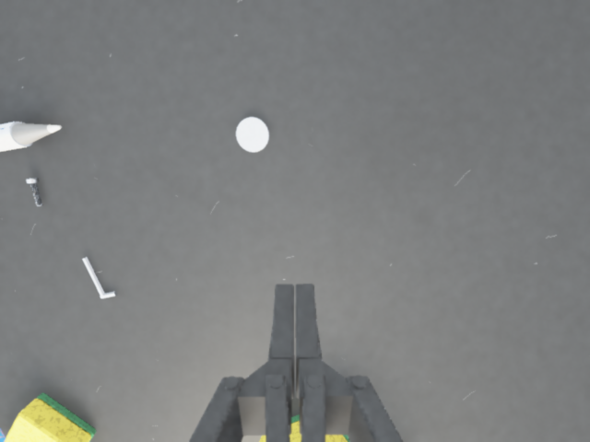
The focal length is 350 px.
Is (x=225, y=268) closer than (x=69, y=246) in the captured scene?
Yes

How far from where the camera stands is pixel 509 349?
233 mm

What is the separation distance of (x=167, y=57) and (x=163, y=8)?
1.05 inches

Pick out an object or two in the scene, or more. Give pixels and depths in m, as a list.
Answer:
- coin [253, 134]: 0.219 m
- hex key [97, 280]: 0.281 m
- bolt [35, 190]: 0.261 m

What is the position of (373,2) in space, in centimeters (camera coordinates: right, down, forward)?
(4.2, -11.7, 18.5)

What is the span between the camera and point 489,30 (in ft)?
0.589

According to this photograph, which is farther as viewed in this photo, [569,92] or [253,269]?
[253,269]

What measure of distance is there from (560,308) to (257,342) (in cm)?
20.8

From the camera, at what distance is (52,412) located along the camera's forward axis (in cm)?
33.3

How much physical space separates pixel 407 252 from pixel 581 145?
10.9cm

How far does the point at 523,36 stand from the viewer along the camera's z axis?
17.8 cm

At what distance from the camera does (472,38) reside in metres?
0.182

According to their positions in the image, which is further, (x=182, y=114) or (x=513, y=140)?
(x=182, y=114)

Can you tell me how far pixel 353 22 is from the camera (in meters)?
0.190

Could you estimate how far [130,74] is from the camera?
22.4cm

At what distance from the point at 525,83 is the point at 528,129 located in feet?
0.080

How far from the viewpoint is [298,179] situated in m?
0.224

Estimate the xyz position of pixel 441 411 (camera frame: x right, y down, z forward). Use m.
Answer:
(0.109, 0.142, 0.259)
